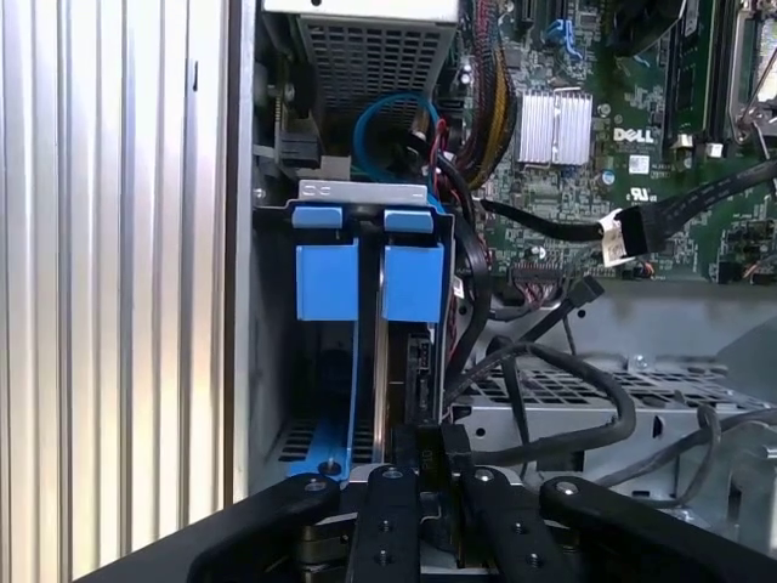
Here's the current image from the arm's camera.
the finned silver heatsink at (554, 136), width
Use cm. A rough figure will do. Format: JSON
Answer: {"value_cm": 4}
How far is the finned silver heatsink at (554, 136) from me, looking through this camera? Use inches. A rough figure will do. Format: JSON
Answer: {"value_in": 12}
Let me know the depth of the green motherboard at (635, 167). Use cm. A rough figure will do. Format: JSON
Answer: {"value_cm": 30}
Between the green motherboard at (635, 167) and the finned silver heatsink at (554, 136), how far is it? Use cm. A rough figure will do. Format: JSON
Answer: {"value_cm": 6}
